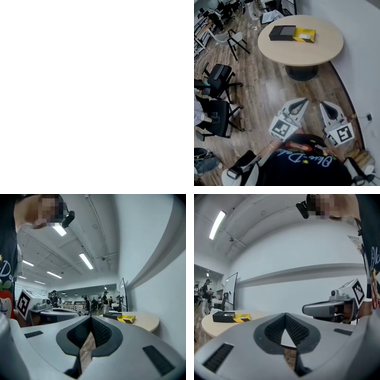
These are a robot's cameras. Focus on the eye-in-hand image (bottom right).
Let me know the depth of the point at x=258, y=305. In millimetres, please.
Answer:
Approximately 1114 mm
Check: the point at x=297, y=306 nearer than 400 mm to camera?
Answer:
No
Find the depth of the point at x=287, y=270. In millimetres, please.
Answer:
Approximately 895 mm
Work out how far the point at x=256, y=266 is from the camera's viewpoint. In millimetres, please.
Answer:
Approximately 1136 mm
Estimate the true distance between the point at x=248, y=307 and the point at x=287, y=270. In millimetres, please.
Answer:
Approximately 1355 mm
What is the true 3D distance from the point at x=297, y=306 to the point at x=258, y=305? In millimetres, please.
Answer:
Approximately 865 mm
For this image, determine the depth of the point at x=236, y=258. In millimetres, please.
Answer:
Approximately 1881 mm
